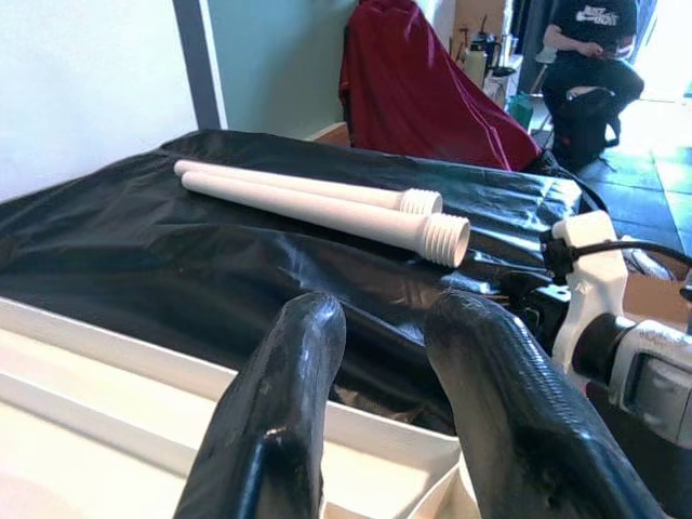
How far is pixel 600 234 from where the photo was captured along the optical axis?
0.927 ft

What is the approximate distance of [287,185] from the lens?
1.687ft

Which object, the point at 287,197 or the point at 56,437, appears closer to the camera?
the point at 56,437

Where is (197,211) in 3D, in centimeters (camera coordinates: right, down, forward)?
(-19.3, -5.6, 54.2)

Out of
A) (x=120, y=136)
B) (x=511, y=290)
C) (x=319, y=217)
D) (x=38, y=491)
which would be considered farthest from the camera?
(x=120, y=136)

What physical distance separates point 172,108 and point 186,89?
54 mm

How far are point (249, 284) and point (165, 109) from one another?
58.8 centimetres

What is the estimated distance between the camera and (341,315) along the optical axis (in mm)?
95

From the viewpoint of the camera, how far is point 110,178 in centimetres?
63.4

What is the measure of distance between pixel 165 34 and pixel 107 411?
763 millimetres

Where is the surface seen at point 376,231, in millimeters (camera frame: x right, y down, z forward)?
(24, -26, 456)

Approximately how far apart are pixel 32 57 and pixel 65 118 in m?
0.08

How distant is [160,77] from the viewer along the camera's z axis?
2.633 feet

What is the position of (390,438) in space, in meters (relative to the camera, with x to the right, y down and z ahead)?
(0.020, 0.099, 0.238)

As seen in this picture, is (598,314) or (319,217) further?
(319,217)

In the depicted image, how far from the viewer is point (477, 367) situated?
7.4 cm

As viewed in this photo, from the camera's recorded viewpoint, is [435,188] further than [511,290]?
Yes

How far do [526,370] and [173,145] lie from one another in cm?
79.7

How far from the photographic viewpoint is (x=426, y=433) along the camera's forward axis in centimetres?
23.1

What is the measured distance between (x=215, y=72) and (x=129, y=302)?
0.64 meters

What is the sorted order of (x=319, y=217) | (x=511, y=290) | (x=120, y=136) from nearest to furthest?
(x=511, y=290) → (x=319, y=217) → (x=120, y=136)

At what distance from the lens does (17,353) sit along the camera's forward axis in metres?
0.30

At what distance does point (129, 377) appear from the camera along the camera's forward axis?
0.938ft
